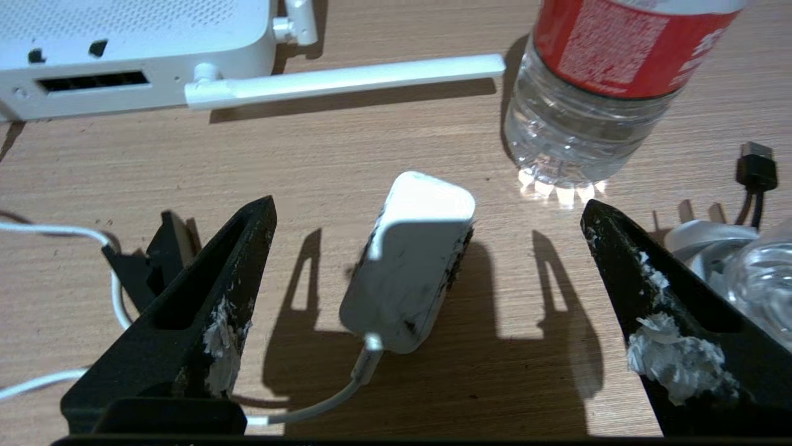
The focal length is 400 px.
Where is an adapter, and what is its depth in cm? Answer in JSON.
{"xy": [411, 266], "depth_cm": 12.4}
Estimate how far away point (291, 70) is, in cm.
24.2
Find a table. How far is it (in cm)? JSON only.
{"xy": [346, 161], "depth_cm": 20.6}
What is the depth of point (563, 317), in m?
0.17
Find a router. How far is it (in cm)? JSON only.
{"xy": [124, 56], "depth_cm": 19.7}
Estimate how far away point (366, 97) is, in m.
0.23
